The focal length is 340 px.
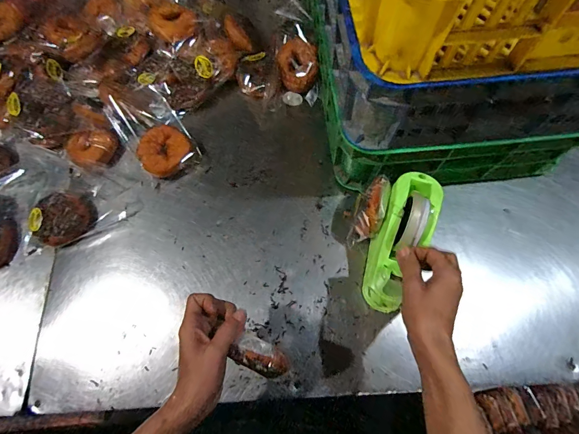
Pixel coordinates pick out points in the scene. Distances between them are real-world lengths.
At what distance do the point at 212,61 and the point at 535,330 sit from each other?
735mm

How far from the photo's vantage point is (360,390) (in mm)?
504

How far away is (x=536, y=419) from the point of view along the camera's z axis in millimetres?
875

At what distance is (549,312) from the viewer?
0.555m

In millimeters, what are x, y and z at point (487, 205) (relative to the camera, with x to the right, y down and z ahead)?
(359, -20, 622)

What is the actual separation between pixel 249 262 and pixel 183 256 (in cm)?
11.5

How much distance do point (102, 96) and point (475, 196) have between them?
718mm

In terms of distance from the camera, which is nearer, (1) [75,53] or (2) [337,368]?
(2) [337,368]

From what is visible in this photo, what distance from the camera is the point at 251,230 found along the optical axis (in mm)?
603

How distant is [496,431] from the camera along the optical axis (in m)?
0.876

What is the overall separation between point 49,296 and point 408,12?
660mm

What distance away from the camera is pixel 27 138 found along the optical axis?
2.155ft

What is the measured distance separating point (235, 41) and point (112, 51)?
0.264 m

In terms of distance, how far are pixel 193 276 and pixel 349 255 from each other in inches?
10.49

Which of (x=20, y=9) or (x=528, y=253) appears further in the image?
(x=20, y=9)

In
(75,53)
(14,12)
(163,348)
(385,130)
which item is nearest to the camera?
(385,130)

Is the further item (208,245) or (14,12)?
(14,12)

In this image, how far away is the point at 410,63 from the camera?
1.176 feet

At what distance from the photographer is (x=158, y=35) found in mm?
727

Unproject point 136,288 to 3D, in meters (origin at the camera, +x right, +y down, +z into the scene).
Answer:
(-0.257, 0.120, 0.563)

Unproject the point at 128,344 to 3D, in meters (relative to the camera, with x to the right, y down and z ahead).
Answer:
(-0.257, 0.203, 0.537)

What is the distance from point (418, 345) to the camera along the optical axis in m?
0.374

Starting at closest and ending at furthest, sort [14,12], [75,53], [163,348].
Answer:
[163,348]
[75,53]
[14,12]
